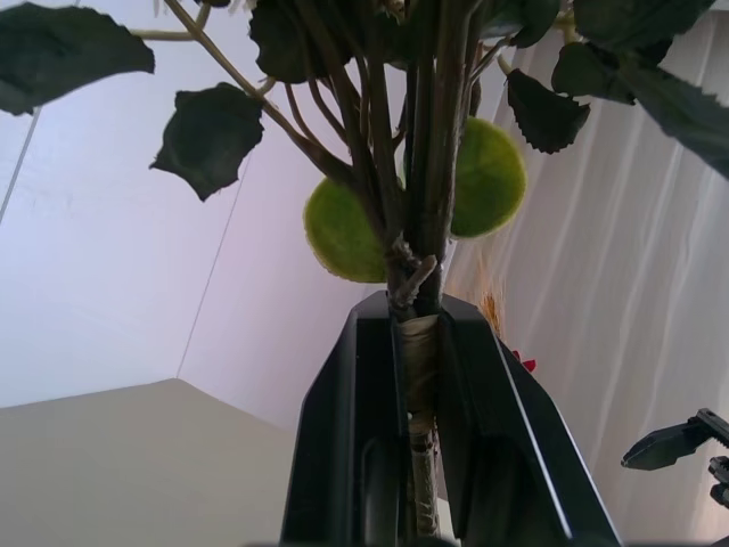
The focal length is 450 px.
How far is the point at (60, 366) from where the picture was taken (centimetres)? around 63.5 centimeters
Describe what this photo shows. A black gripper is holding a bundle of stems with dark green leaves, seen from below. Behind it are a pale paneled ceiling, a plain wall and a light, pleated curtain. Part of another black mechanical device shows at the right.
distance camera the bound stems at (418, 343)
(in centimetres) around 8.3 centimeters
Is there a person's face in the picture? No, there isn't.
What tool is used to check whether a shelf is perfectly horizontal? A spirit level.
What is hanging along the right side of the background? It is a pale curtain with vertical folds.
